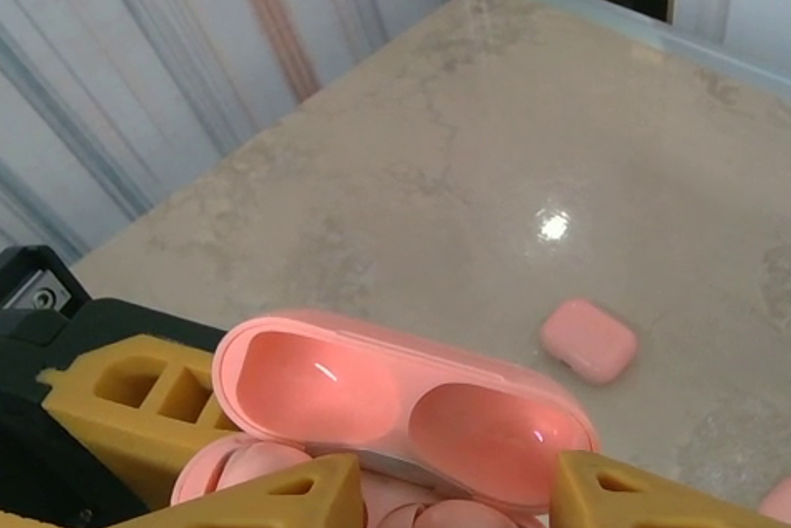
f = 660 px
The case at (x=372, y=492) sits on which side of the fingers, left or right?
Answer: Left
